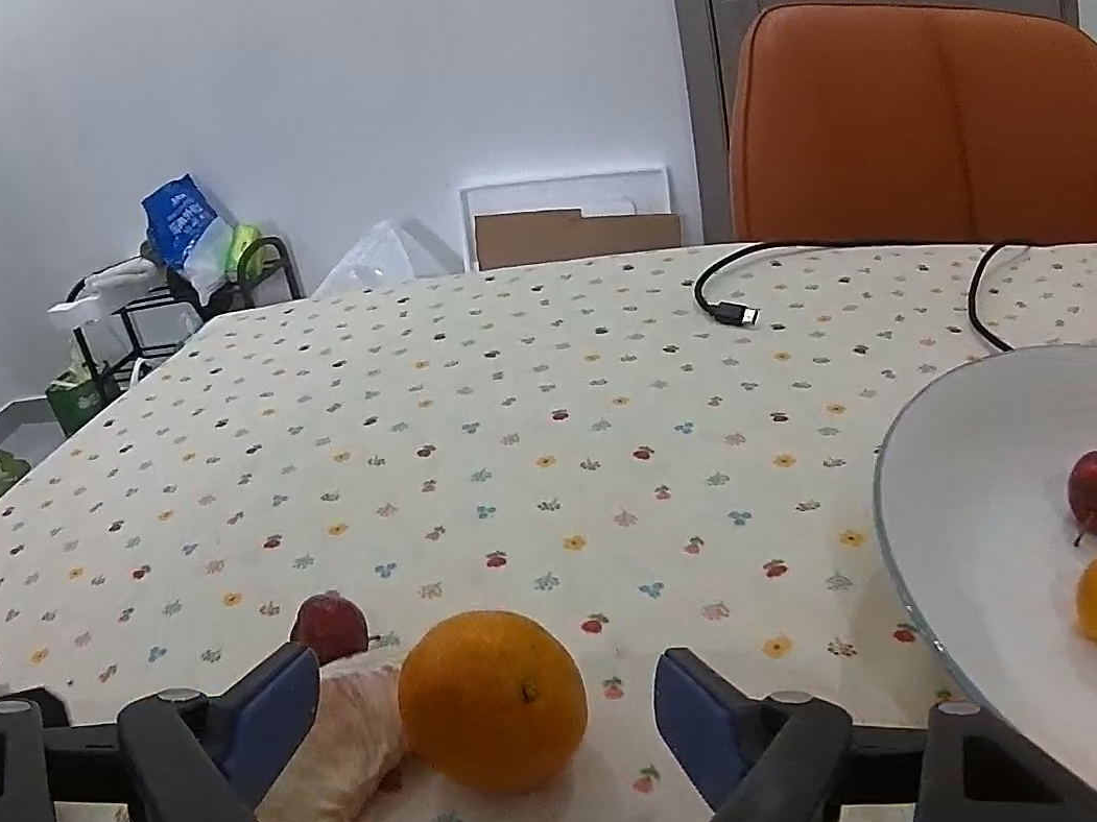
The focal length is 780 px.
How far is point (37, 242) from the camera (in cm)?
205.2
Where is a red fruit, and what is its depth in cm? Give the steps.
Location: (332, 628)
Opposite edges: (300, 605), (362, 651)
Apparent size = √((362 − 300)² + (651 − 605)²) = 77 px
True size ≈ 2.3 cm
Depth = focal length × true size / apparent size = 780 × 2.3 / 77 = 23.3 cm
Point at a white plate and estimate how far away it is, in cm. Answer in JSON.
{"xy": [975, 524], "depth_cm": 19.6}
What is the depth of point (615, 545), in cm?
24.9
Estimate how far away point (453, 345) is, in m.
0.408
